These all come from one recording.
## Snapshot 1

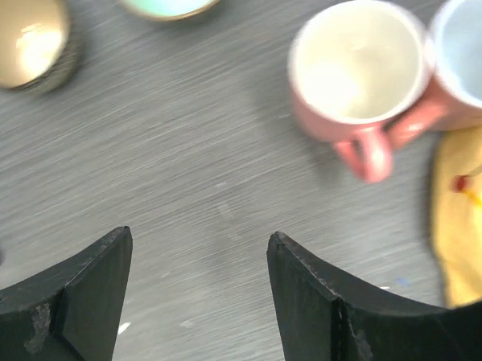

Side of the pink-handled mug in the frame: right.
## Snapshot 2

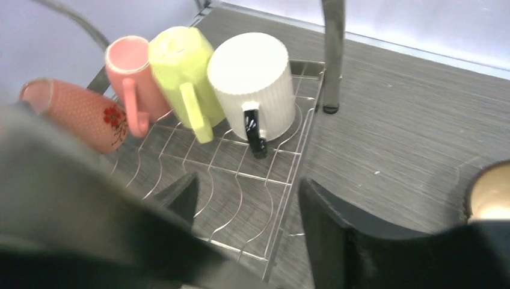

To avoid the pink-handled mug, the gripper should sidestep right.
